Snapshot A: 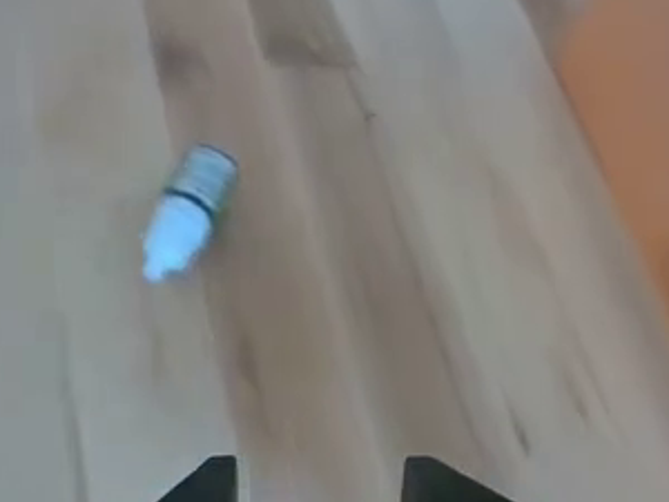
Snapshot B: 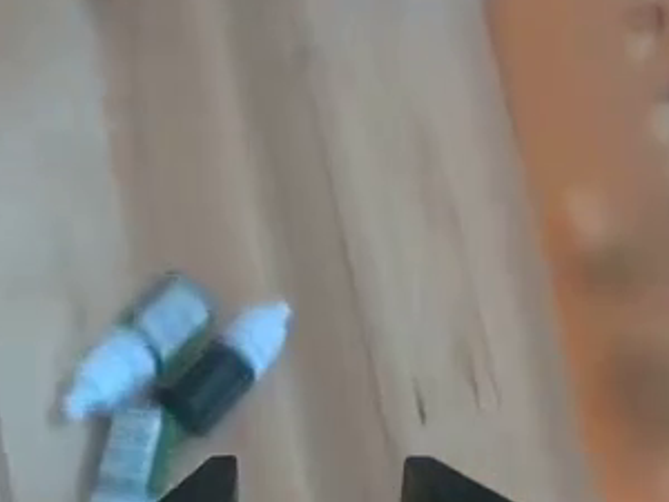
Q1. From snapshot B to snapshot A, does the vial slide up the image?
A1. yes

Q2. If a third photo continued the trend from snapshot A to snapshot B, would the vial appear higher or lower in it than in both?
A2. lower

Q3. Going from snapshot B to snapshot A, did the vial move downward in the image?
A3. no

